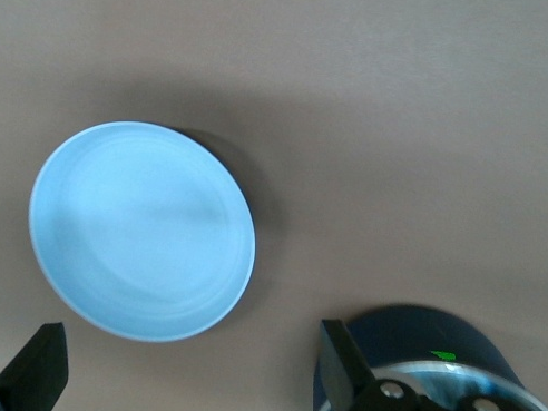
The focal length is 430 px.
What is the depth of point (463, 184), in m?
0.322
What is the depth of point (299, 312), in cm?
37.1
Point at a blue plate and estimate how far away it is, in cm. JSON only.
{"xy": [142, 226], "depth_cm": 38.3}
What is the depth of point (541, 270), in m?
0.323
